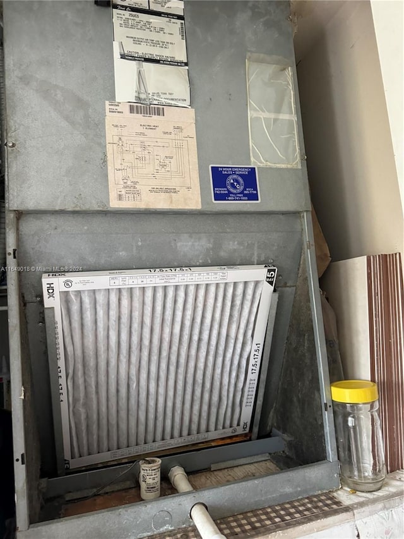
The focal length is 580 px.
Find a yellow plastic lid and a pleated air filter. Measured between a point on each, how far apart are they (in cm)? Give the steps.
Yellow plastic lid: pixel (354, 391), depth ≈ 113.1 cm
Pleated air filter: pixel (156, 357), depth ≈ 120.3 cm
Offset across the image ≈ 39.8 cm
Depth offset = 120.3 - 113.1 = 7.2 cm
Total distance = √(offset across the image² + depth offset²) = √(39.8² + 7.2²) = 40.4 cm
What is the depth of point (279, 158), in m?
1.196
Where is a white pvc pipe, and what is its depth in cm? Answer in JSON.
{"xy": [197, 508], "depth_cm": 102.9}
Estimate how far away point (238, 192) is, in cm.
115.2
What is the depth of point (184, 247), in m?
1.146
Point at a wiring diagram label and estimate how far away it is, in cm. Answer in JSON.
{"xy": [152, 156], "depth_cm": 111.2}
